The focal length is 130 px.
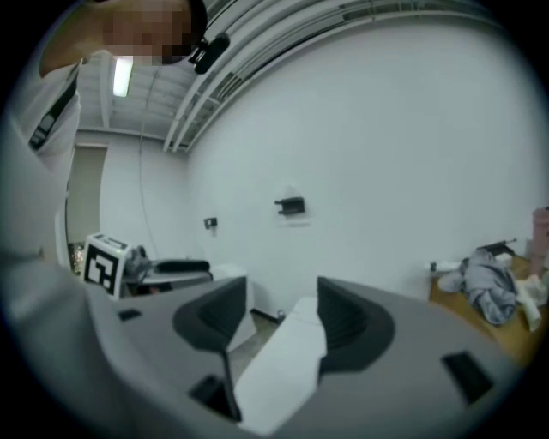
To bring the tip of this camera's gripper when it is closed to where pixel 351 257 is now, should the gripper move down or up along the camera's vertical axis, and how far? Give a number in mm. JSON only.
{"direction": "down", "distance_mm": 186}

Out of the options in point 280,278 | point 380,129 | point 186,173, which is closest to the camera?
point 380,129

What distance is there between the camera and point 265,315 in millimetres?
1090

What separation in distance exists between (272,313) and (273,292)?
251 mm

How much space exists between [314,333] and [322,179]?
798mm

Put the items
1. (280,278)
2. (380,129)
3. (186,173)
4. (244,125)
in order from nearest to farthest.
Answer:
(380,129)
(280,278)
(244,125)
(186,173)

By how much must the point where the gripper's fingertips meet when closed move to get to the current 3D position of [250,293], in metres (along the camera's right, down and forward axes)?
(-0.206, 0.560, 0.807)

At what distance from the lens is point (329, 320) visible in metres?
0.08

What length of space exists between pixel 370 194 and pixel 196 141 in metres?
2.73

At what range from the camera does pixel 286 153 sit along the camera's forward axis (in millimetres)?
883

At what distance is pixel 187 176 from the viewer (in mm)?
2241

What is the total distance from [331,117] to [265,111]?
0.63 meters

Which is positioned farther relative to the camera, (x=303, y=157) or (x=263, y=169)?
(x=263, y=169)

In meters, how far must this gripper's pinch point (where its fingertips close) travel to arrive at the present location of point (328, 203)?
0.71

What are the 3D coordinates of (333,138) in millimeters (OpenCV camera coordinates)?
(341, -470, 682)

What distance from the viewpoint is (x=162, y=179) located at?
6.163ft

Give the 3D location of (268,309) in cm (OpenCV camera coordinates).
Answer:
(-8.6, 89.5, 106.5)

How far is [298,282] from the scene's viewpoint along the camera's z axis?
2.839 ft

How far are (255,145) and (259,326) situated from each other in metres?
1.70

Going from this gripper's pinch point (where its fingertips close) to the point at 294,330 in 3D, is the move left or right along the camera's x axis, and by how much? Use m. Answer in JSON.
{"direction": "right", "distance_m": 0.086}

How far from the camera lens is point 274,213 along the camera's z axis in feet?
3.17

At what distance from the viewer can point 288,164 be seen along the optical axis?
34.52 inches

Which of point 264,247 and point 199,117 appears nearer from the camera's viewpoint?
point 264,247

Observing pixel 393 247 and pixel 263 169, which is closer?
pixel 393 247

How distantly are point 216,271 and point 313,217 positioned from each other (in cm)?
89.1

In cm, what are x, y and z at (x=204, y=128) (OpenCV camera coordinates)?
(-114.1, -137.8, 164.7)

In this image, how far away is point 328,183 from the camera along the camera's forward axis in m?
0.72
